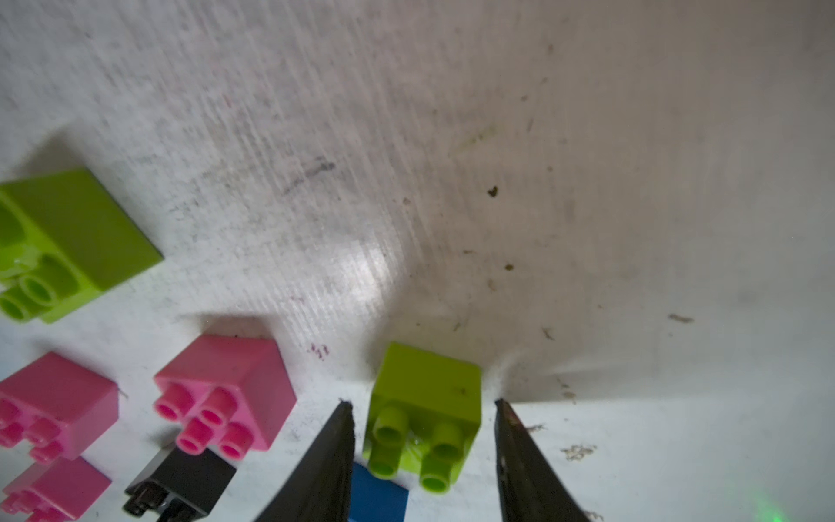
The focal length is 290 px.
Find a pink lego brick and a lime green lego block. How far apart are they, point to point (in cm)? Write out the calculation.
Pink lego brick: pixel (224, 385), depth ≈ 9.2 cm
Lime green lego block: pixel (424, 410), depth ≈ 8.1 cm
Offset in the image plane ≈ 6.3 cm
Depth offset = 9.2 − 8.1 = 1.1 cm
Total distance = √(offset in the image plane² + depth offset²) = √(6.3² + 1.1²) = 6.4 cm
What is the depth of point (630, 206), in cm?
7.0
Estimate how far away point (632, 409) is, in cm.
9.7
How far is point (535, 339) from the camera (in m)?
0.090
